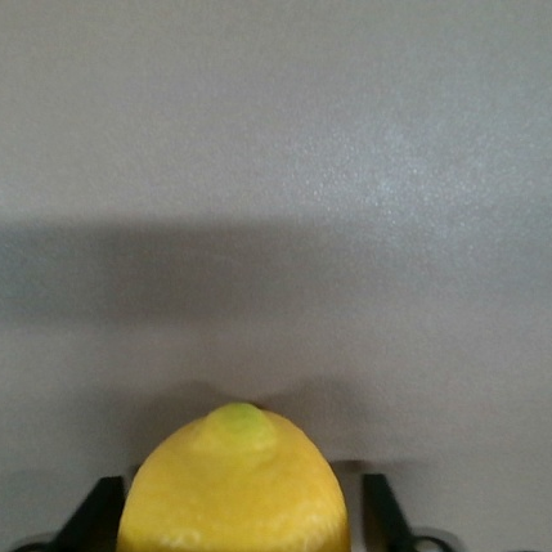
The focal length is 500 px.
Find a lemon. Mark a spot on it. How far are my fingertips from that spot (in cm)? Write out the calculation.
Where the fingertips would meet: pixel (243, 492), depth ≈ 16.4 cm
Lemon: pixel (234, 528), depth ≈ 11.5 cm
Ahead = object depth - fingertip depth = 11.5 - 16.4 = -4.9 cm
Right of the fingertips ≈ 0.1 cm
Down from the fingertips ≈ -0.9 cm
Total distance = √(ahead² + right² + down²) = √((-4.9)² + 0.1² + (-0.9)²) = 5.0 cm
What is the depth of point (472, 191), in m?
0.146
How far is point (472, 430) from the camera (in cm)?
15.7
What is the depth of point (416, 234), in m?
0.147
